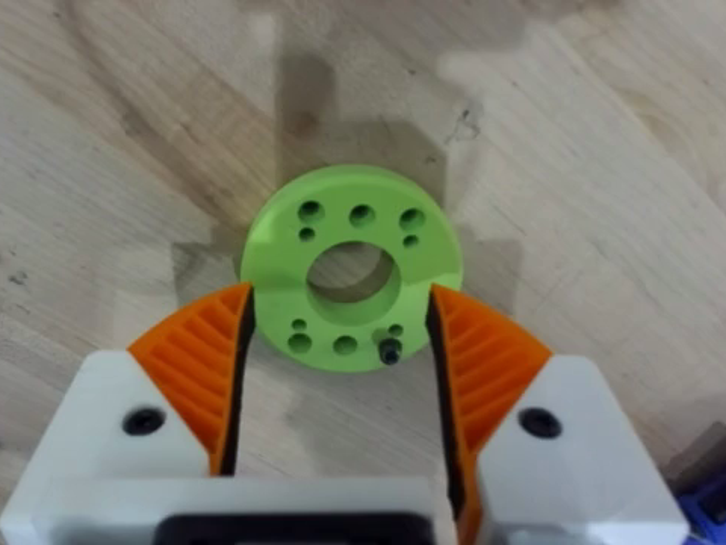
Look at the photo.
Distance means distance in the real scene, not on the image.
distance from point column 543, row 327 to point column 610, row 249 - 4.7 centimetres.
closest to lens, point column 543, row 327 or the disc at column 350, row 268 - The disc at column 350, row 268.
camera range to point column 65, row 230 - 20.9 centimetres.
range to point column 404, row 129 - 21.3 centimetres.
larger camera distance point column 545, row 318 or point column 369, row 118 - Point column 545, row 318.
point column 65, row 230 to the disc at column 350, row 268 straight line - 11.4 centimetres.
